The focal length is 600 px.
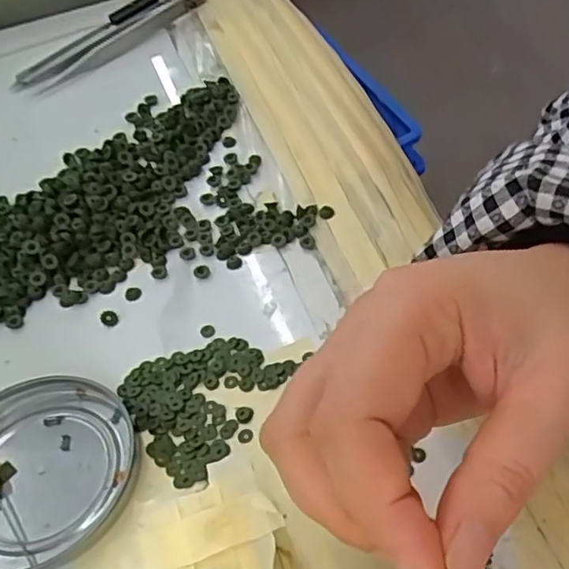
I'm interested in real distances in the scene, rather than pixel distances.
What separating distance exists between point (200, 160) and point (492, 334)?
0.232 meters

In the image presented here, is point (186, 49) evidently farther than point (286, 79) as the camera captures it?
Yes

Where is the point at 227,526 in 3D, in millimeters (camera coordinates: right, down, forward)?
(-17, 78, 191)

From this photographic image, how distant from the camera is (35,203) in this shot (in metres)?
0.340

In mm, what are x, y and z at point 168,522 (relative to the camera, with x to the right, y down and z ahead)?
(-36, 78, 197)

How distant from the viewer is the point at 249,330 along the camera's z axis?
0.278 meters

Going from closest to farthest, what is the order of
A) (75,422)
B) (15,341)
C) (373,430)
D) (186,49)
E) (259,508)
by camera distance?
(373,430) < (259,508) < (75,422) < (15,341) < (186,49)

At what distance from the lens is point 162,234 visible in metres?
0.322

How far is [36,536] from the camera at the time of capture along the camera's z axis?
0.795 ft

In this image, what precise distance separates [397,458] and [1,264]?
25.5 centimetres

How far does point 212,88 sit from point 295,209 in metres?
0.103

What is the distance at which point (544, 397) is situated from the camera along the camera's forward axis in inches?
5.54

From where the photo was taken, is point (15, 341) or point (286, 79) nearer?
point (15, 341)

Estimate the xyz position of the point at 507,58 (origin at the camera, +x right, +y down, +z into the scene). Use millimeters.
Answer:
(646, -636, 1735)

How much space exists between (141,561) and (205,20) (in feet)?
1.137

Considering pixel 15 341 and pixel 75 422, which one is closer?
pixel 75 422

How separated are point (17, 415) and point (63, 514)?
53mm

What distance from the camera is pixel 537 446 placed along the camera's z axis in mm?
134

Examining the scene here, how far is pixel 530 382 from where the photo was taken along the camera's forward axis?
0.474ft

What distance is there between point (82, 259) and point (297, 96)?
14.2 cm

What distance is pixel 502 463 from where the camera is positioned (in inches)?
5.23

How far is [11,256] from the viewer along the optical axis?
0.329m

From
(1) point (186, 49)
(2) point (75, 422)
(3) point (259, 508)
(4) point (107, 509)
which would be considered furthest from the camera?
(1) point (186, 49)
